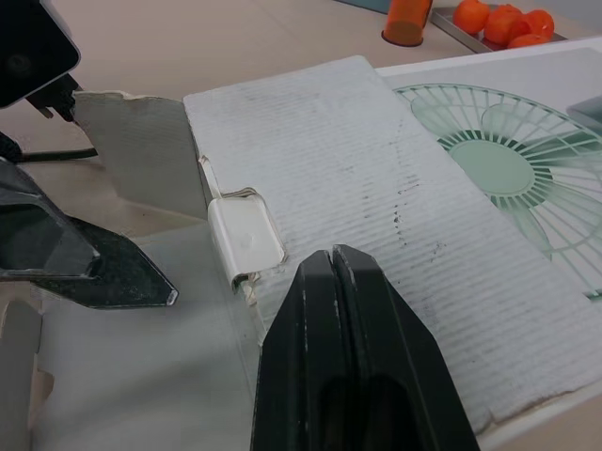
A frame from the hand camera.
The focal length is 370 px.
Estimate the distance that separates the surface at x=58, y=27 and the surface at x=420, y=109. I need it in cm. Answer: 14.0 centimeters.
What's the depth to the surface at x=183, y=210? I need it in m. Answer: 0.210 meters.
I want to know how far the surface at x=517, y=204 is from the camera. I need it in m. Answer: 0.120 meters.
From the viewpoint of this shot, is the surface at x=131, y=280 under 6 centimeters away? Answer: Nope.
